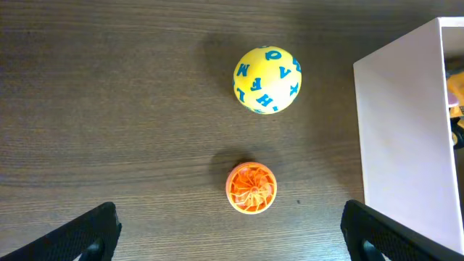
If the image is read out row by row starting from the top, is the orange disc located at (250,184) reached before the yellow letter ball located at (268,69)?
[1] yes
[2] no
2
Suppose the image is mirrored top-to-bottom; is the orange disc located at (250,184) then positioned lower in it than the yellow letter ball located at (268,69)?
[1] no
[2] yes
1
